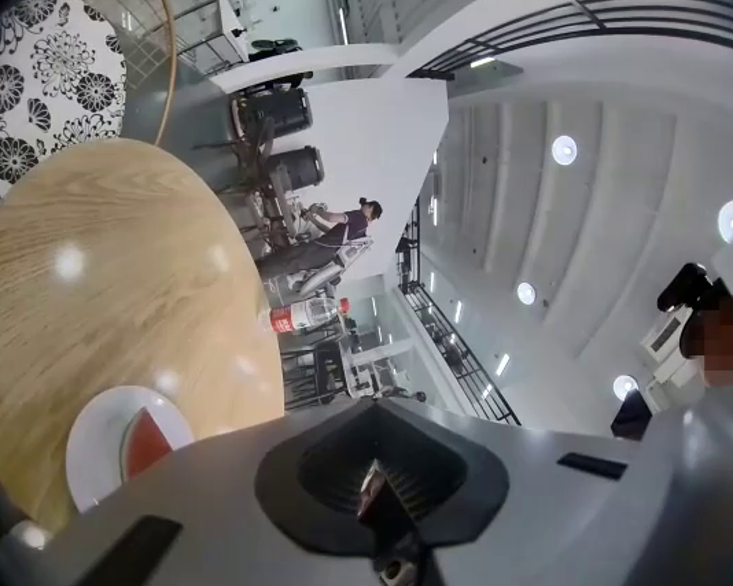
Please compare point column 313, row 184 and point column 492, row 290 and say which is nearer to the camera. Point column 313, row 184.
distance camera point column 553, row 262 3.41 metres.
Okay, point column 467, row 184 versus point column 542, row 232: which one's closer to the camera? Point column 542, row 232.
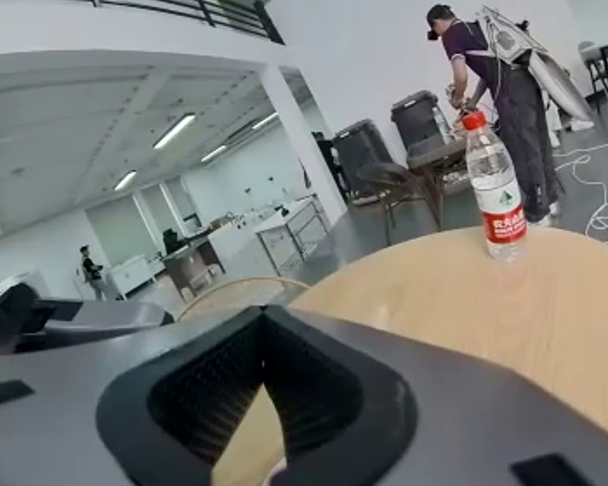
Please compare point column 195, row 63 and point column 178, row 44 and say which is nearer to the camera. Point column 178, row 44.
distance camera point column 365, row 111 3.09 metres.
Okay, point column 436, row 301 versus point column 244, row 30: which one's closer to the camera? Point column 436, row 301.
